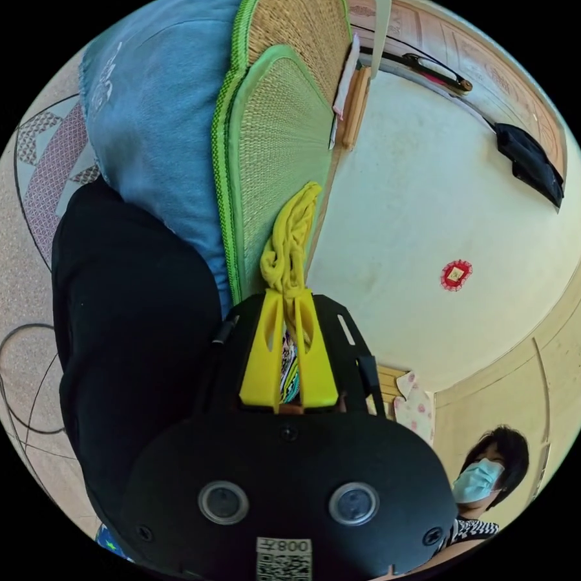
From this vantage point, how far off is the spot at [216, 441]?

4.1 cm.

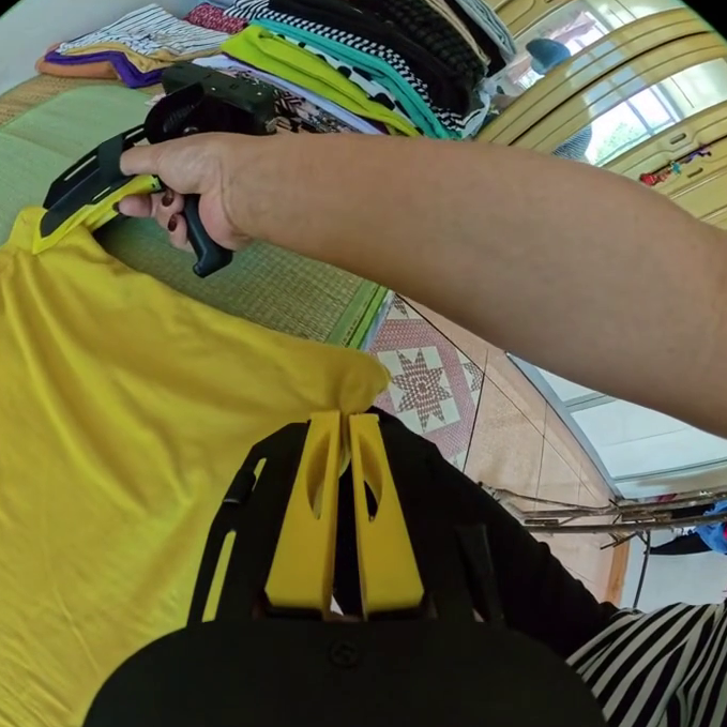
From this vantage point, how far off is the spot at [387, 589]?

5.5 cm.

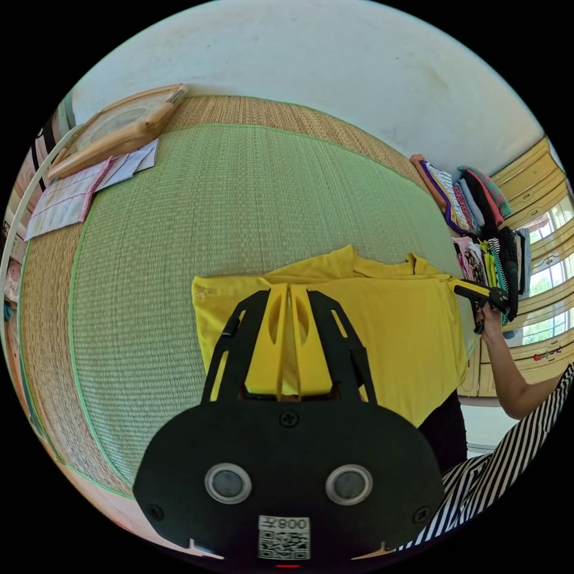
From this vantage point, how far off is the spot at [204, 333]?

18.1 cm.

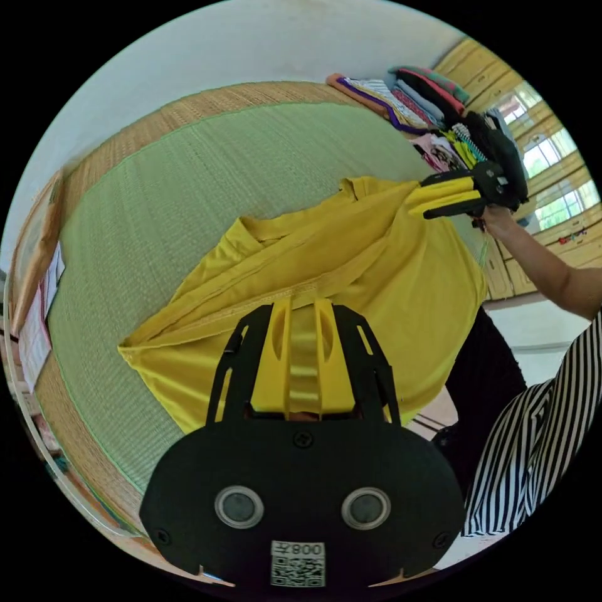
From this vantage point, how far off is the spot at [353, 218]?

27.7 cm.

